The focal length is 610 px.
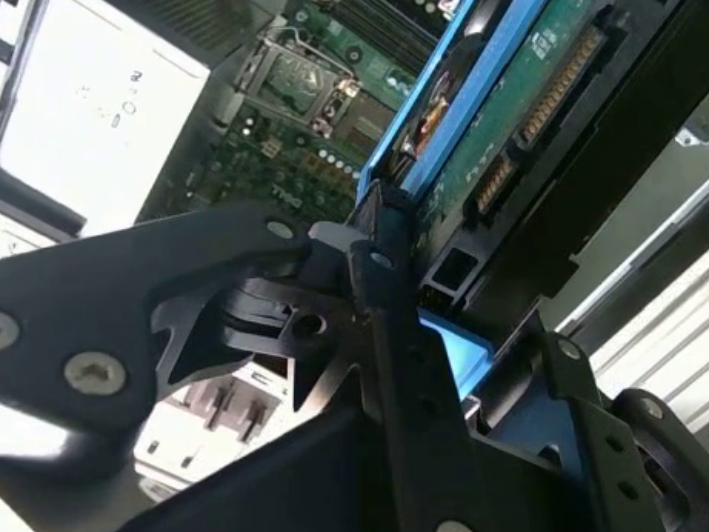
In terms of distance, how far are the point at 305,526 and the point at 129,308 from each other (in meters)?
0.036

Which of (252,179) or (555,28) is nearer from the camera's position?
(555,28)

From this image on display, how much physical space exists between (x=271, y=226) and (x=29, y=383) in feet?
0.172

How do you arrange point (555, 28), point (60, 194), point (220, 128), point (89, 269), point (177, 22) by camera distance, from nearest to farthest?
point (89, 269) < point (555, 28) < point (177, 22) < point (60, 194) < point (220, 128)

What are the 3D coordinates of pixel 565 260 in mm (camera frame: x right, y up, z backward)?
(41, 1, -117)

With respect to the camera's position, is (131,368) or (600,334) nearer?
(131,368)

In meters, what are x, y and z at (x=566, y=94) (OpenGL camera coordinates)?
(0.037, 0.030, -0.104)

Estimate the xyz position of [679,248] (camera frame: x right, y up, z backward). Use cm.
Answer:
(16.9, 0.9, -30.6)

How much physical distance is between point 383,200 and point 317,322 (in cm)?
4.5

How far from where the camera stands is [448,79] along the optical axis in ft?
0.556

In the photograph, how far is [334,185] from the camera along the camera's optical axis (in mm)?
477

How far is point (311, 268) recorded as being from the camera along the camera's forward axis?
0.116 metres

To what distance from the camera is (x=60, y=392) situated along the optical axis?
6.6cm

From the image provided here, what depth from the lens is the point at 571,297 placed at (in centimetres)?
36.1

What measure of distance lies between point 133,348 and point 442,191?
0.081 metres

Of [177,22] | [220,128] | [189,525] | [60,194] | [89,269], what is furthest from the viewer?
[220,128]

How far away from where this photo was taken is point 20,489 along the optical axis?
64 mm

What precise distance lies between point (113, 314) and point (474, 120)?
91 millimetres

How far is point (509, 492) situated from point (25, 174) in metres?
0.337

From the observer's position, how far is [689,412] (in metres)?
0.585

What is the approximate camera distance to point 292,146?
0.463 m

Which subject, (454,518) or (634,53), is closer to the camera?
(454,518)

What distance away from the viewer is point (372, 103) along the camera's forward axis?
440mm
